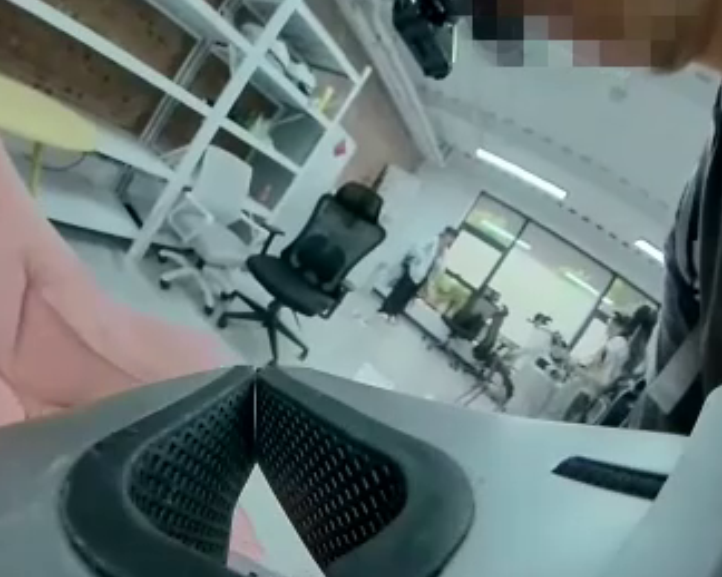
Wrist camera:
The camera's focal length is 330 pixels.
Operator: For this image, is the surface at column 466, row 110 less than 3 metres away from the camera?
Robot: No
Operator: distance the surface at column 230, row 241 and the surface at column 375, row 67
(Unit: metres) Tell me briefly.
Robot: Straight line: 3.01 metres.
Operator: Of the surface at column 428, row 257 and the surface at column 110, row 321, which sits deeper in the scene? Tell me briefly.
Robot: The surface at column 428, row 257 is further.
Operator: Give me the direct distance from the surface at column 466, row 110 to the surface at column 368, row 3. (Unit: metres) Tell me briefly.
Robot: It's about 2.13 metres.
